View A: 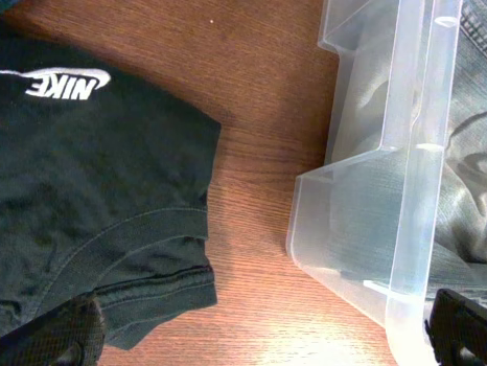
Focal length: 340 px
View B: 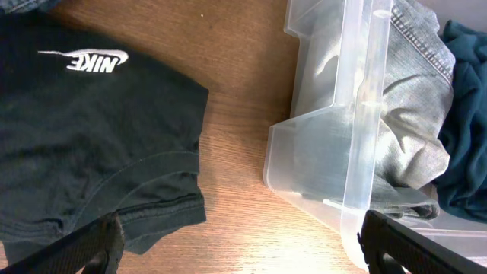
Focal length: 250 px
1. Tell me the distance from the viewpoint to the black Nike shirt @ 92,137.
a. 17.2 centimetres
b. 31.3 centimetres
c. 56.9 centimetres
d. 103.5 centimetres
a.
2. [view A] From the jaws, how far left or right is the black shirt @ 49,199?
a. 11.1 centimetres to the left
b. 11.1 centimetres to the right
a.
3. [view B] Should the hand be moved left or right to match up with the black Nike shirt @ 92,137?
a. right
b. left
b.
